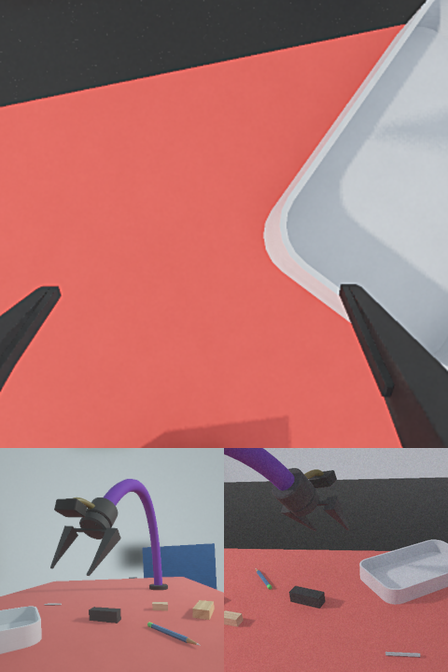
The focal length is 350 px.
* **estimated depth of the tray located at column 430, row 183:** 28.1 cm.
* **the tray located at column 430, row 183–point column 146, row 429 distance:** 27.6 cm.
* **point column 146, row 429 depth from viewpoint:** 22.2 cm.
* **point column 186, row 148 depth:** 26.0 cm.
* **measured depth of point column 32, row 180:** 24.0 cm.
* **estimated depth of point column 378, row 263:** 26.1 cm.
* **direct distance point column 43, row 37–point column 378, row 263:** 137.5 cm.
